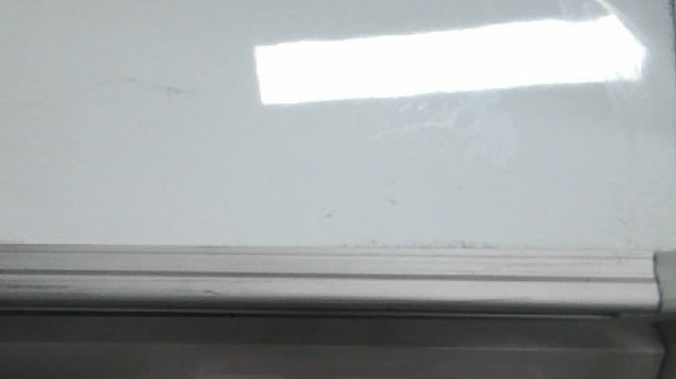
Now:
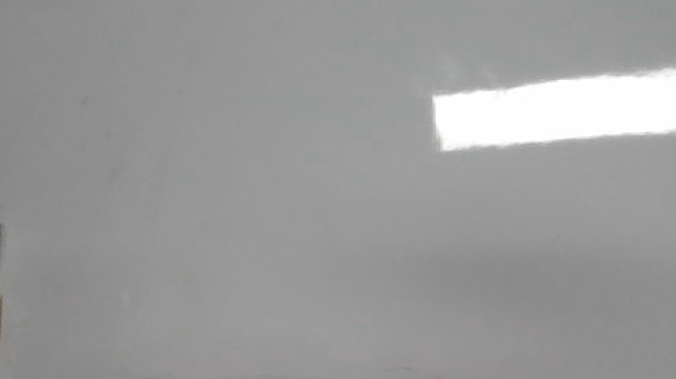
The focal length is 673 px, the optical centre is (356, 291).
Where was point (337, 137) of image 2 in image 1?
out of view
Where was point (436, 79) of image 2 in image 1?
out of view
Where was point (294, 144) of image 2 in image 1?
out of view
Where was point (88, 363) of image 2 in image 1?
out of view
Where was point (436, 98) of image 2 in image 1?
out of view
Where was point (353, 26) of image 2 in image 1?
out of view
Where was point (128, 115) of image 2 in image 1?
out of view
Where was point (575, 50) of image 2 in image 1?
out of view
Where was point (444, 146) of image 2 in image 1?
out of view
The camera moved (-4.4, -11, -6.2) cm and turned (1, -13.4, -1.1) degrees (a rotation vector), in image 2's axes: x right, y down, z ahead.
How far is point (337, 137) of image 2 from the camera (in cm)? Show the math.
Match in image 1: out of view, so can't triangulate
Depth by eye ≈ 34.9 cm
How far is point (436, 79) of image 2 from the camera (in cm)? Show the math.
Match in image 1: out of view, so can't triangulate
Depth by eye ≈ 33.8 cm
